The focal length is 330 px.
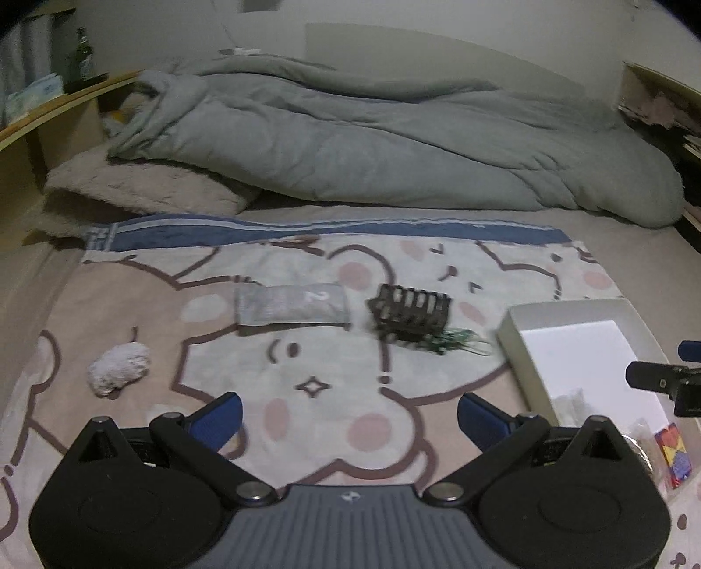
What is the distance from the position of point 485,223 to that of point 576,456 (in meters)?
0.621

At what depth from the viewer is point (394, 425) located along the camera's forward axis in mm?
318

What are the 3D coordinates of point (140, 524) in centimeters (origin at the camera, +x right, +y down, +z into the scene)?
(-3.9, 3.8, 4.3)

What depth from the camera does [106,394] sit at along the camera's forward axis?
0.960 feet

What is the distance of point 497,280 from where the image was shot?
47.4 centimetres

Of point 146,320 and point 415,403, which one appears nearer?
point 415,403

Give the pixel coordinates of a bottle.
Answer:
[86,56]

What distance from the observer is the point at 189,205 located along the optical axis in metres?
0.495

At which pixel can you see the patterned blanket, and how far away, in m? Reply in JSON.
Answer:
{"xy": [328, 394], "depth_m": 0.339}

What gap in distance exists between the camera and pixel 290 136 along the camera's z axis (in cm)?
55.6

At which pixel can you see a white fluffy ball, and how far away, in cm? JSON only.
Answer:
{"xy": [118, 368], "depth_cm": 29.3}

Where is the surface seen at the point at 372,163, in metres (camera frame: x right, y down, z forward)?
(0.044, -0.310, 0.597)

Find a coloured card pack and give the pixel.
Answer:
(672, 454)

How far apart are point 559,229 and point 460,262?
1.180 feet

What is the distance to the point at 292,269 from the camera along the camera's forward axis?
0.457 m

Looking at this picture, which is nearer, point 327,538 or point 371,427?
point 327,538

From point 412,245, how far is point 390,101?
1.749ft

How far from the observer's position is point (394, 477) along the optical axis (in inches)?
10.88

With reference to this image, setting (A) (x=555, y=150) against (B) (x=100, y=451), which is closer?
(B) (x=100, y=451)

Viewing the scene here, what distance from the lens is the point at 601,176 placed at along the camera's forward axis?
2.164ft

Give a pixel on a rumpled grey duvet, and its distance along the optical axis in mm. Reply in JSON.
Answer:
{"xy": [394, 145], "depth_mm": 614}

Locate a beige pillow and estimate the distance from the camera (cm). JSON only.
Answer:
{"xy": [143, 187], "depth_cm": 45.1}
